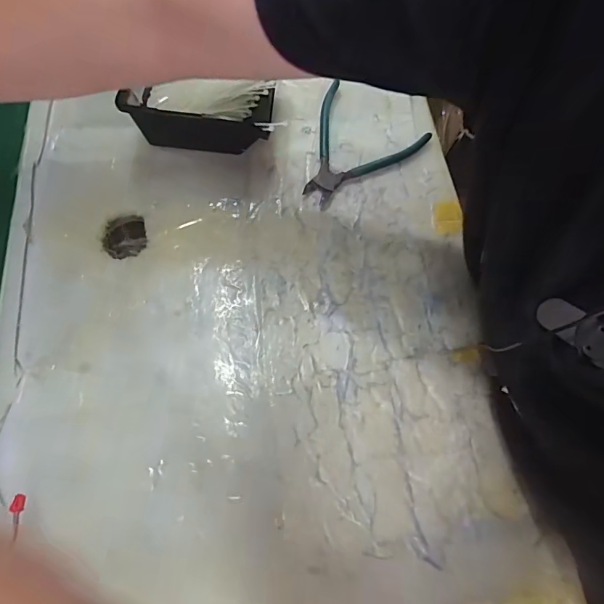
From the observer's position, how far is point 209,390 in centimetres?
33.8

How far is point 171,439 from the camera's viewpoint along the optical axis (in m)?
0.33

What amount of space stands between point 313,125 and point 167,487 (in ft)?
1.19

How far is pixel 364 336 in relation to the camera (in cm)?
36.5

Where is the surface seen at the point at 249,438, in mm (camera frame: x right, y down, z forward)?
(-41, 105, 331)

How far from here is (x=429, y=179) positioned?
16.65 inches

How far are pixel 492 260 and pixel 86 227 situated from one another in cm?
33.5

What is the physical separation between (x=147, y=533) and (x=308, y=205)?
301 millimetres

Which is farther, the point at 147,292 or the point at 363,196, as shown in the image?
the point at 363,196

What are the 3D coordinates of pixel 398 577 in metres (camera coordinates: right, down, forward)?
(0.068, 0.194, 0.314)

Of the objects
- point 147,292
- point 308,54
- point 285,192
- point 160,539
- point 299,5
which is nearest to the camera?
point 299,5

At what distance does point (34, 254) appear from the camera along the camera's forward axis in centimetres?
34.8

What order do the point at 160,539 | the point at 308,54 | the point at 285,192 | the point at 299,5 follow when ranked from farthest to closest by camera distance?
the point at 285,192, the point at 160,539, the point at 308,54, the point at 299,5

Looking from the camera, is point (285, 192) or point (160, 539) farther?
point (285, 192)

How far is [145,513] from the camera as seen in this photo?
0.31 meters

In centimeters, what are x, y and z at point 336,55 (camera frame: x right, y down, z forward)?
(1.9, -13.3, 22.0)

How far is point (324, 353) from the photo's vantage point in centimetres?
35.7

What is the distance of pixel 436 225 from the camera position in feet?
1.34

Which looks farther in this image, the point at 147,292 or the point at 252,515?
the point at 147,292

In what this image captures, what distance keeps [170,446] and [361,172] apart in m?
0.30

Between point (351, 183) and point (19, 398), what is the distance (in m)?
0.34

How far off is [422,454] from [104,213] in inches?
13.57

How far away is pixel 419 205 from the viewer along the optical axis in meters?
0.41
